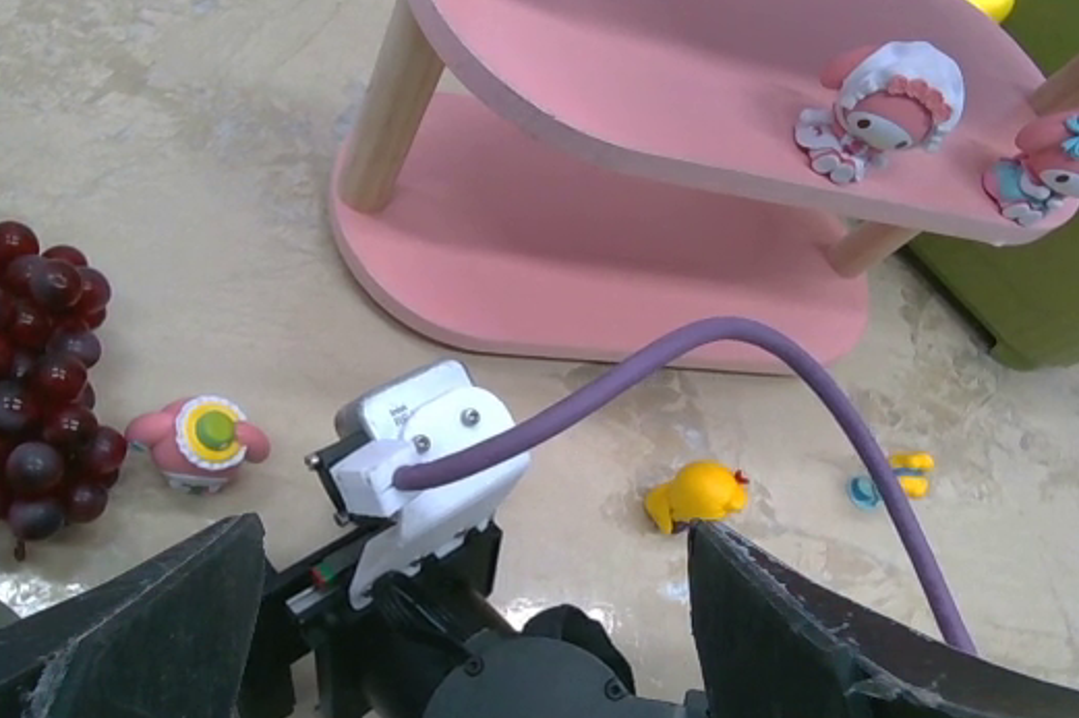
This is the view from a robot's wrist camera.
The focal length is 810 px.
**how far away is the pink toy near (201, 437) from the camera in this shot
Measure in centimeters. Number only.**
34

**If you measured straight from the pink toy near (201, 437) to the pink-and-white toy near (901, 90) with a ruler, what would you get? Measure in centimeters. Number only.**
31

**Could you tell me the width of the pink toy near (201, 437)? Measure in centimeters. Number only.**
4

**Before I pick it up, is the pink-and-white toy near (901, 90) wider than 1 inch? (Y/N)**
Y

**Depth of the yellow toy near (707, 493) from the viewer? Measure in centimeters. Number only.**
44

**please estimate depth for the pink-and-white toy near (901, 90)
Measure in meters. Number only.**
0.31

